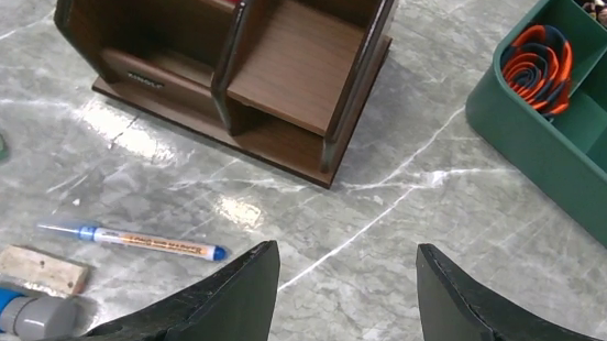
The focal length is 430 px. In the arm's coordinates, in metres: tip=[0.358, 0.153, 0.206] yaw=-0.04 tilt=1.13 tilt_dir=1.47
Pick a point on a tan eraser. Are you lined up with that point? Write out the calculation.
Tan eraser: pixel (25, 264)
Going straight down, the gripper lands at: (322, 283)
Gap right in the picture ~ -0.207 m
Gap up in the picture ~ 0.008 m
Picture right, in the arm's axes = (cos(yaw), sin(yaw)) = (cos(-0.04), sin(-0.04)) = (0.999, -0.040)
Picture up, in the arm's axes = (-sin(yaw), cos(yaw)) = (0.040, 0.999)
Move = gap right * picture right + gap up * picture up = -0.207 * (0.999, -0.040) + 0.008 * (0.040, 0.999) = (-0.206, 0.016) m
New position = tip + move = (0.358, 0.153) + (-0.206, 0.016) = (0.152, 0.169) m
Length of the move = sqrt((-0.206)**2 + 0.016**2) = 0.207 m
Lined up (within 0.02 m)? 0.207 >= 0.02, so no
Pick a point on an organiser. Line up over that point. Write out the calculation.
Organiser: pixel (269, 74)
Going straight down, the gripper lands at: (322, 283)
Gap right in the picture ~ -0.040 m
Gap up in the picture ~ 0.124 m
Picture right, in the arm's axes = (cos(yaw), sin(yaw)) = (cos(-0.04), sin(-0.04)) = (0.999, -0.040)
Picture up, in the arm's axes = (-sin(yaw), cos(yaw)) = (0.040, 0.999)
Move = gap right * picture right + gap up * picture up = -0.040 * (0.999, -0.040) + 0.124 * (0.040, 0.999) = (-0.035, 0.125) m
New position = tip + move = (0.358, 0.153) + (-0.035, 0.125) = (0.323, 0.278) m
Length of the move = sqrt((-0.035)**2 + 0.125**2) = 0.130 m
Lined up before the move (within 0.02 m)? 0.130 >= 0.02, so no
